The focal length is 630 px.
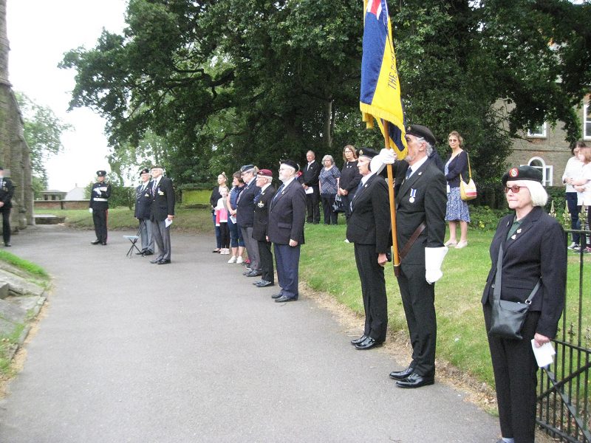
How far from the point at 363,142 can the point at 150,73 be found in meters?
9.28

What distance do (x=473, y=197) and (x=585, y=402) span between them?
701 centimetres

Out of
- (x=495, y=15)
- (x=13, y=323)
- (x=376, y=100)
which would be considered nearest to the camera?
(x=376, y=100)

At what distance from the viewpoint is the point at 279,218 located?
10.5 metres

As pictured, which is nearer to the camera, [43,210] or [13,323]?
[13,323]

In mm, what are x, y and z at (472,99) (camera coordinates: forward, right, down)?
(17781, 5025, -3472)

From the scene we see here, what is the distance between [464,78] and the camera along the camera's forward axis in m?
17.0

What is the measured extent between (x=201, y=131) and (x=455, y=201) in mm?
22689

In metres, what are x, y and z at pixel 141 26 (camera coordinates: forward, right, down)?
(21.05, -5.18, -6.54)

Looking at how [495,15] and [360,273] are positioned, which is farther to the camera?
[495,15]

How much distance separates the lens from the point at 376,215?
23.8ft

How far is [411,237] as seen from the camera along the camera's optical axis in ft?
19.7

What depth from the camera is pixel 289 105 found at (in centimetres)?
2605

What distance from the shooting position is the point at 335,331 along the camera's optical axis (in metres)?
8.16

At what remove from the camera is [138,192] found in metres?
16.9

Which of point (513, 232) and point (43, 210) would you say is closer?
point (513, 232)

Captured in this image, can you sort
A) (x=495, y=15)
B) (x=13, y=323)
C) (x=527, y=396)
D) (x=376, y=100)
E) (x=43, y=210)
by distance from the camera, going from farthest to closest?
(x=43, y=210) → (x=495, y=15) → (x=13, y=323) → (x=376, y=100) → (x=527, y=396)

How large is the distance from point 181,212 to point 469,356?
24.3 metres

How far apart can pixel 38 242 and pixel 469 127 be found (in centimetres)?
1363

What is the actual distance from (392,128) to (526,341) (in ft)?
10.1

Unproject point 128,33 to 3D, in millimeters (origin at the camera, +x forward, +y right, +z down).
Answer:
(21875, -5847, -6569)

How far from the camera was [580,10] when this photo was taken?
67.4 feet

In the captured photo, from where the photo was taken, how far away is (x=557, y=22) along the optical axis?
815 inches
